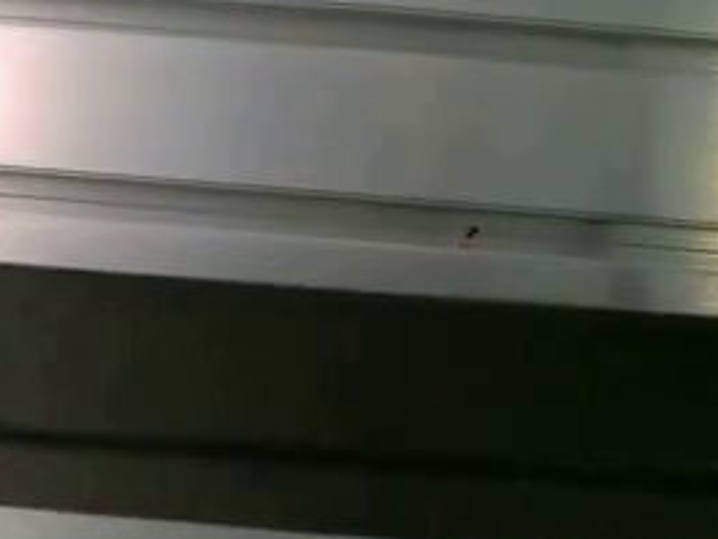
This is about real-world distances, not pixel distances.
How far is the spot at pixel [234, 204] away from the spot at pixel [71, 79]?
44 millimetres
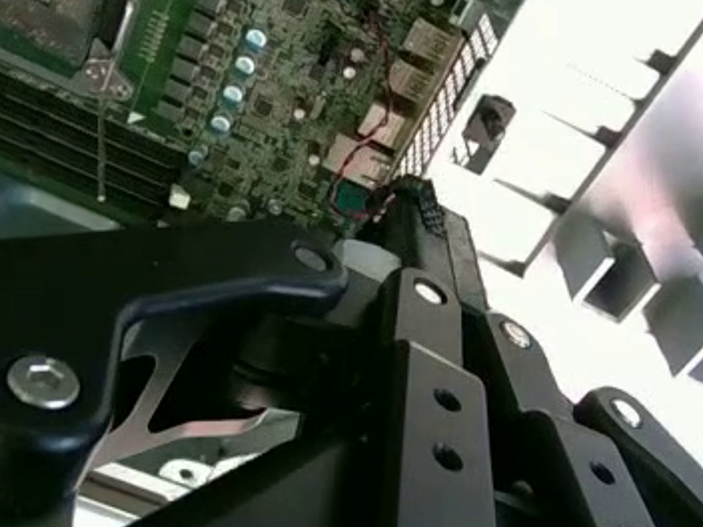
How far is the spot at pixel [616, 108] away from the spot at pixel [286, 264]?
292 millimetres
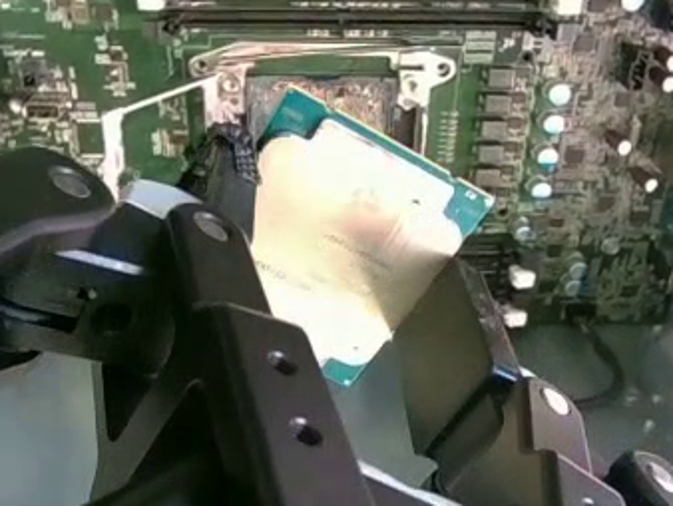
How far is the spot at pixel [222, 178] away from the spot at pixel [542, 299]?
264 millimetres
